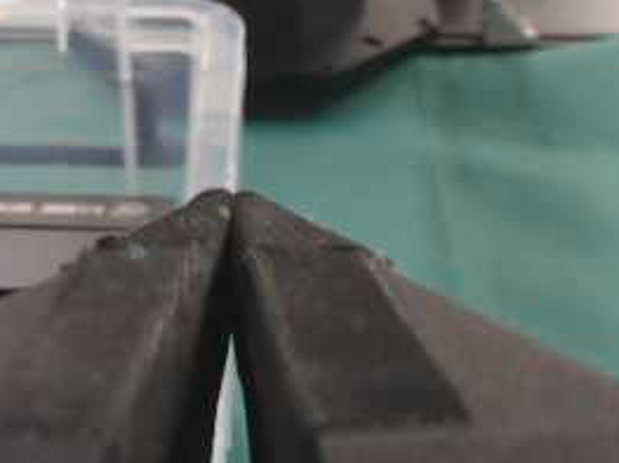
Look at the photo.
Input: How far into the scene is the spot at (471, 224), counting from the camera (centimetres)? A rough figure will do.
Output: Looks like 64 cm.
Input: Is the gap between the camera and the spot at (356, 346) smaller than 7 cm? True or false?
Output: false
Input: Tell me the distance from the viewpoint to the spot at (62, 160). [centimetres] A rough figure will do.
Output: Roughly 52 cm.
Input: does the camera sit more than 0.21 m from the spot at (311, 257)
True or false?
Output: false
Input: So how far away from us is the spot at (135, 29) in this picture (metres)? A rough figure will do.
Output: Roughly 0.48 m from the viewpoint.
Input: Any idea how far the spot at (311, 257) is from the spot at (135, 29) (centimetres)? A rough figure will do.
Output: I get 36 cm.
